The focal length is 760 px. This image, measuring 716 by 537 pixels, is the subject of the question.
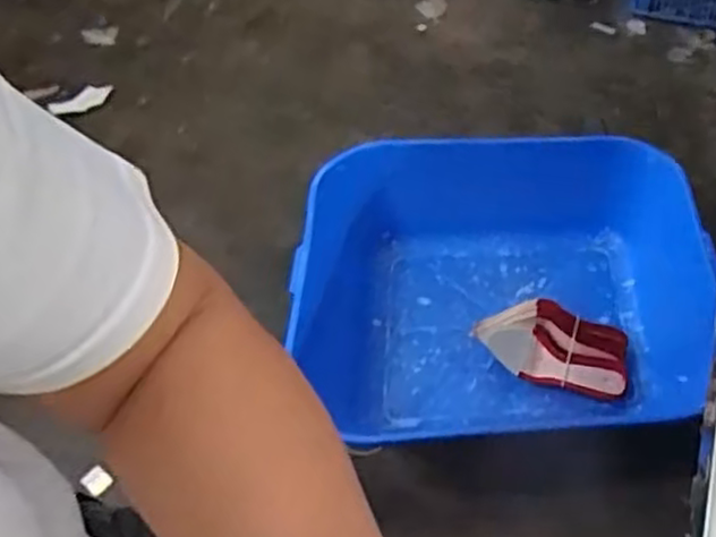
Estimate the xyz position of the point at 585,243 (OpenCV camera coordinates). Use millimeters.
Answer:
(395, -41, 1290)

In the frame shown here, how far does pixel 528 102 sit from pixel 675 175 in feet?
1.759

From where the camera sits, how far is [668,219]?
116.2 cm

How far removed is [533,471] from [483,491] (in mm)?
74

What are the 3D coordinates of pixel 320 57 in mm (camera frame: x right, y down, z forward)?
(-76, -474, 1747)

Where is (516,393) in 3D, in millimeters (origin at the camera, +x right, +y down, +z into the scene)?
(239, 187, 1146)

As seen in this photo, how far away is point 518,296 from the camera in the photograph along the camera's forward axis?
1.239 m

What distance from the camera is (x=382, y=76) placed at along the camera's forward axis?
1.708 metres

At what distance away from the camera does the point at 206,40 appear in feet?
5.842

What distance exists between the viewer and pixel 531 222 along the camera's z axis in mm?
1313

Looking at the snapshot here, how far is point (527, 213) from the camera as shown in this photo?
51.63 inches

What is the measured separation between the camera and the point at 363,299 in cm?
129.5

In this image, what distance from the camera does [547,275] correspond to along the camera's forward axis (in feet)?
4.226

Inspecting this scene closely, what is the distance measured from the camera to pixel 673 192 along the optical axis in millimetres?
1153
